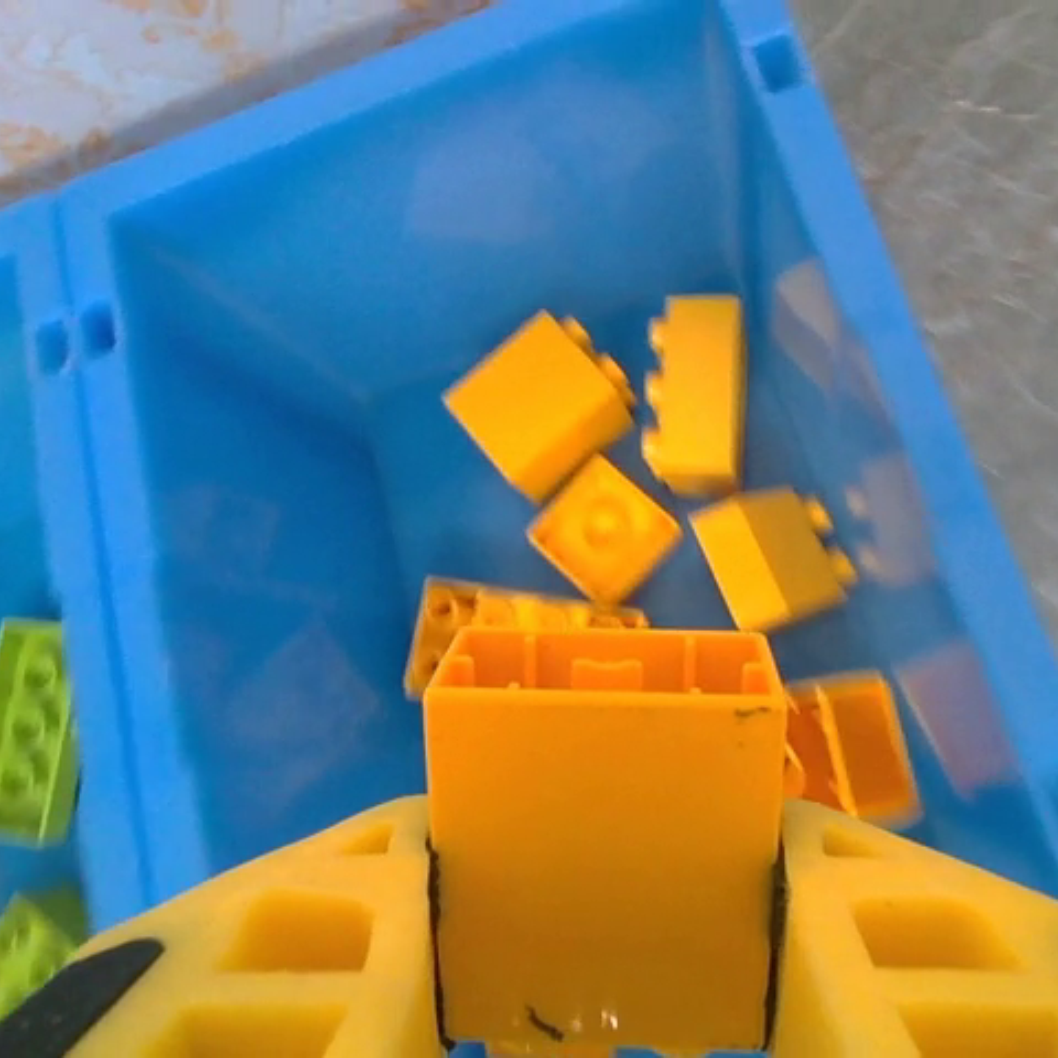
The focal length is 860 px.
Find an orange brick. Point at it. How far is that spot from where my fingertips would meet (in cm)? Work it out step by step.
Where the fingertips would meet: pixel (620, 845), depth ≈ 9.3 cm
Orange brick: pixel (596, 849), depth ≈ 7.8 cm
Ahead = object depth − fingertip depth = 7.8 − 9.3 = -1.5 cm
Right of the fingertips ≈ -0.2 cm
Down from the fingertips ≈ -0.5 cm
Total distance = √(ahead² + right² + down²) = √((-1.5)² + (-0.2)² + (-0.5)²) = 1.6 cm
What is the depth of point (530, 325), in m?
0.242
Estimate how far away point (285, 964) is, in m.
0.066
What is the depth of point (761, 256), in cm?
20.3
